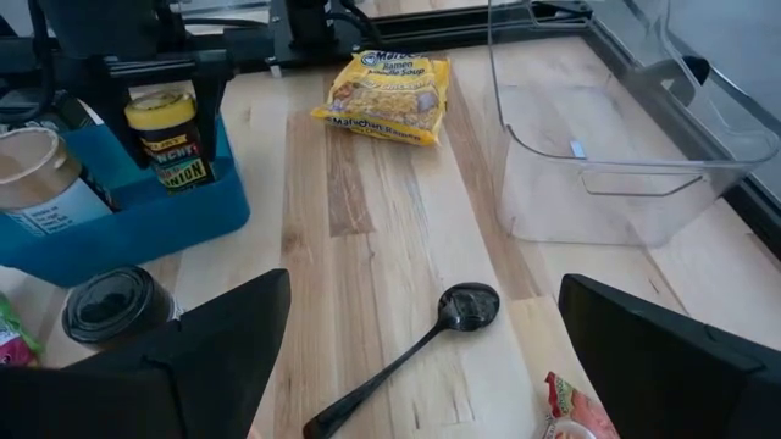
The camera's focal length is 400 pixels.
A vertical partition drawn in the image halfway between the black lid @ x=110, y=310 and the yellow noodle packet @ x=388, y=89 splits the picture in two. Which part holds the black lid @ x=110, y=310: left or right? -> left
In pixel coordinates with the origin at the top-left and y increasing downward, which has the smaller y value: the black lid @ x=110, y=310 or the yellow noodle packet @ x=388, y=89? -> the yellow noodle packet
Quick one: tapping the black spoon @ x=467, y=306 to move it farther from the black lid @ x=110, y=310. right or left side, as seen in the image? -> left
